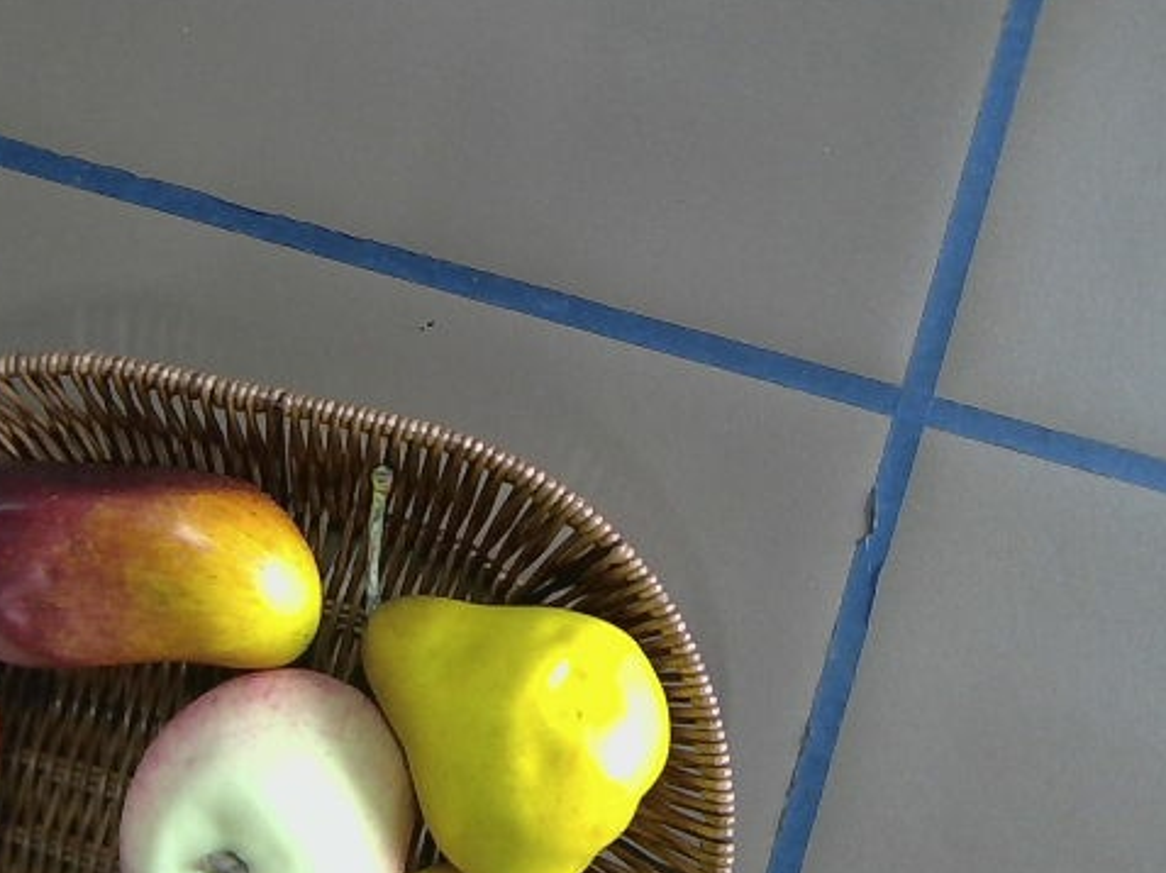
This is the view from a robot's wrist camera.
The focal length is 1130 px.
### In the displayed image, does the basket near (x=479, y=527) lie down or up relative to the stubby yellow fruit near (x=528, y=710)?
Up.

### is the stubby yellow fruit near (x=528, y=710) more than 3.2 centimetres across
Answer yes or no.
Yes.

